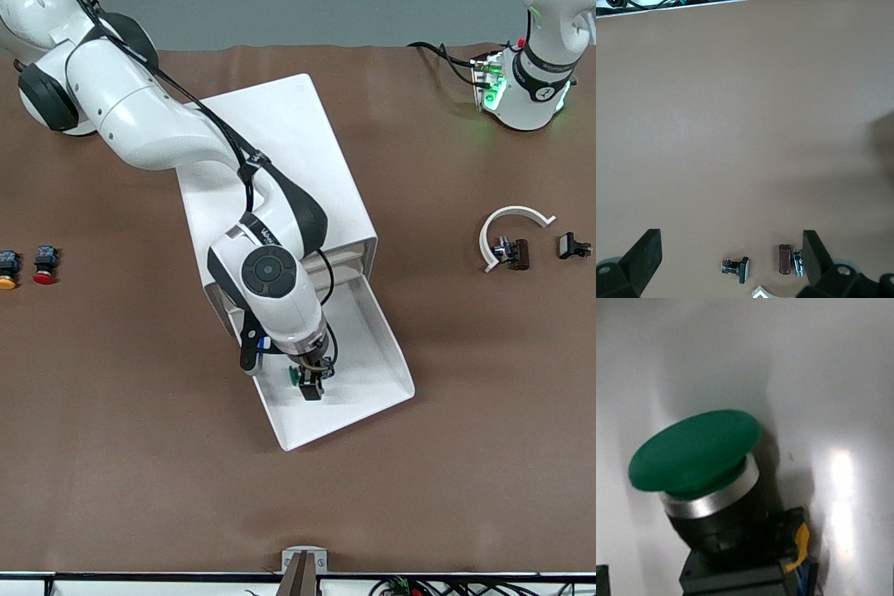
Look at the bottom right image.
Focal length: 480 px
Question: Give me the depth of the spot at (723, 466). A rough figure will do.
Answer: approx. 0.13 metres

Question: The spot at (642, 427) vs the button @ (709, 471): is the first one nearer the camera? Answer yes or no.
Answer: no

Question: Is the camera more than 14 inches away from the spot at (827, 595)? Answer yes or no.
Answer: no

